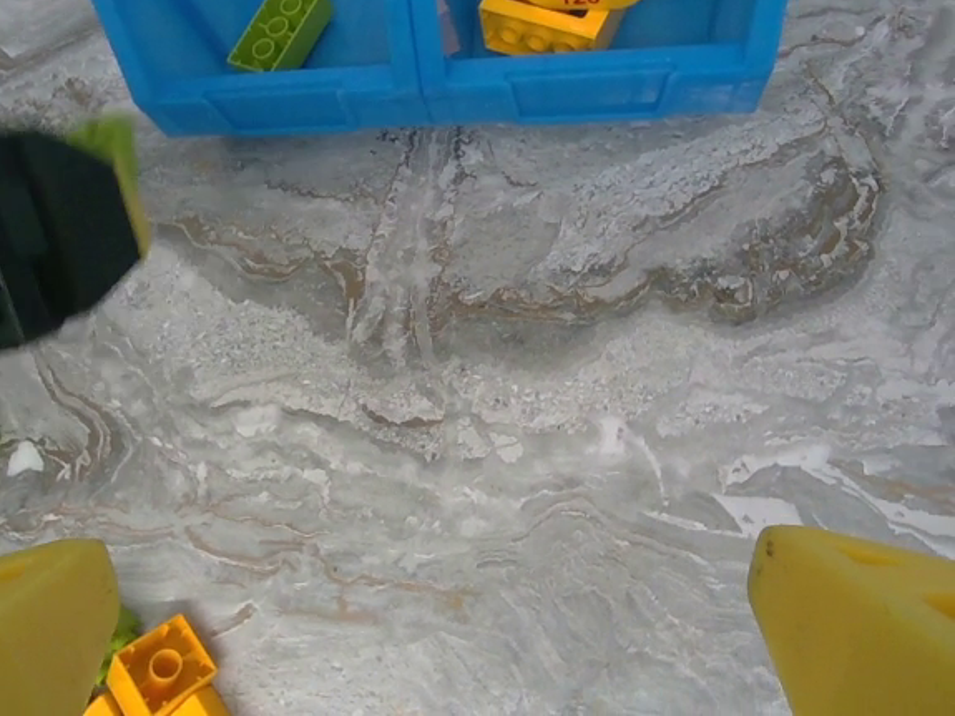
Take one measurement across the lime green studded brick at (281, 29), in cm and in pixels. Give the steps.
Physical span ≈ 3.9 cm
Opposite edges: (256, 13), (310, 48)
Span in the image = √((310 − 256)² + (48 − 13)²) = 64 px
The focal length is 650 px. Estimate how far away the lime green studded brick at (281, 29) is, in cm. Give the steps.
Distance = focal length × physical span / span in the image = 650 × 3.9 / 64 = 39.6 cm
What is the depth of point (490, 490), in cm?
29.2
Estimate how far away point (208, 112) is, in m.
0.336
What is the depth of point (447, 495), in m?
0.295
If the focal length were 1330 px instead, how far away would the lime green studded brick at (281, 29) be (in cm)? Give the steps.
Distance = focal length × physical span / span in the image = 1330 × 3.9 / 64 = 81.0 cm
